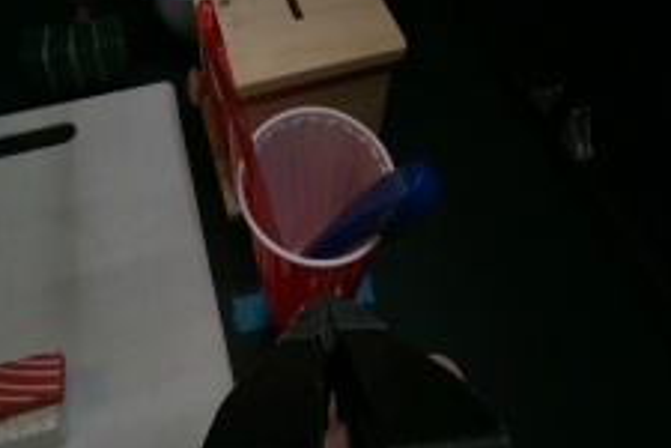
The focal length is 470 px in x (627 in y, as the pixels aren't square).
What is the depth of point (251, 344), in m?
0.350
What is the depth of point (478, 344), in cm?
36.5
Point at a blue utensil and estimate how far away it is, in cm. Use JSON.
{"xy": [407, 195], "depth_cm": 22.3}
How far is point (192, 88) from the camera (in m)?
0.397
